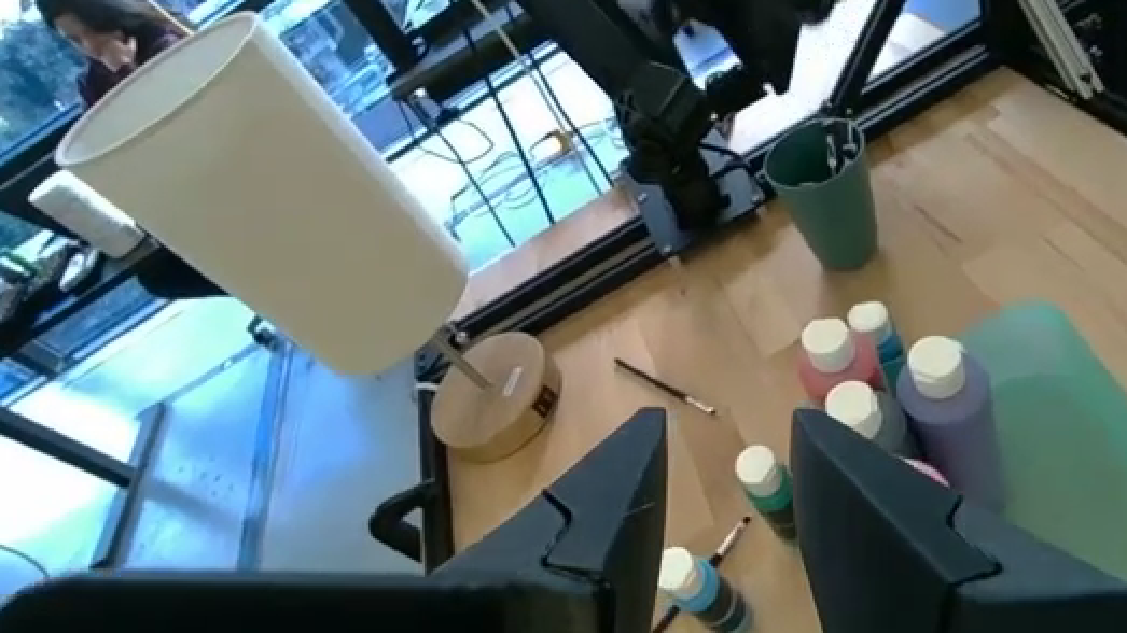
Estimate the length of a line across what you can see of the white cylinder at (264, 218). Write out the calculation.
Real size ≈ 14.4 cm
Endpoints: (204, 274), (356, 134)
Apparent size = sqrt((356 - 204)^2 + (274 - 134)^2) = 207 px
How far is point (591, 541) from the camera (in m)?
0.064
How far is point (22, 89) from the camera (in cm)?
274.7
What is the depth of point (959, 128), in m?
0.703
